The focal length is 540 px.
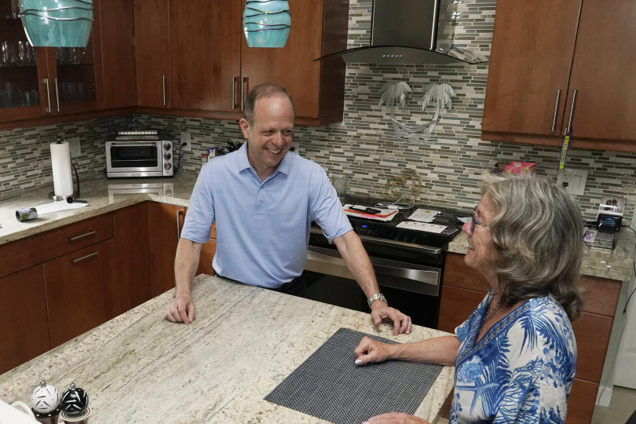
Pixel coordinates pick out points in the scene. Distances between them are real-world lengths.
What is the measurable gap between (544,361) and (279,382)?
62 cm

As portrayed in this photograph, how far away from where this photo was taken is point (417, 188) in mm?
3256

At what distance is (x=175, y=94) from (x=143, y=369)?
2472 millimetres

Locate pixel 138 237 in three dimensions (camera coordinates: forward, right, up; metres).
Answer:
(3.36, -1.12, -0.16)

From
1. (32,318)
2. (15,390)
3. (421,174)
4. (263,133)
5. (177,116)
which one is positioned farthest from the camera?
(177,116)

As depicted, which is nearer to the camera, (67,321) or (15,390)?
(15,390)

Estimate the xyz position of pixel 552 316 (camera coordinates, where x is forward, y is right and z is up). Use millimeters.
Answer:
(1154, 496, -222)

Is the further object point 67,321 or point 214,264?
point 67,321

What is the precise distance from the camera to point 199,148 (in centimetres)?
389

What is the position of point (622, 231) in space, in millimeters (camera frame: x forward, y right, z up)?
(2849, 1580, -101)

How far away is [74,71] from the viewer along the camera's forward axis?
10.3ft

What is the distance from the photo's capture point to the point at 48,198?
3.16m

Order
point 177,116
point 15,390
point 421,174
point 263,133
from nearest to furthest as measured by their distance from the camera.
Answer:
1. point 15,390
2. point 263,133
3. point 421,174
4. point 177,116

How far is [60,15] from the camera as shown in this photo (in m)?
1.22

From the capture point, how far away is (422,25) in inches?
109

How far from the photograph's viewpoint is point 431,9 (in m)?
2.73

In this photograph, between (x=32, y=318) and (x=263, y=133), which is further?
(x=32, y=318)

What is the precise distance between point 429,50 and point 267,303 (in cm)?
155

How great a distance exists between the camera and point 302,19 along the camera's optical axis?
3.03 m

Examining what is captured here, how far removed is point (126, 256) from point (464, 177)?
6.80ft

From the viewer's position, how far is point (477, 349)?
50.0 inches

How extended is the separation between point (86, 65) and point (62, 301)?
139cm

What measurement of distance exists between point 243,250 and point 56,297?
4.34 ft
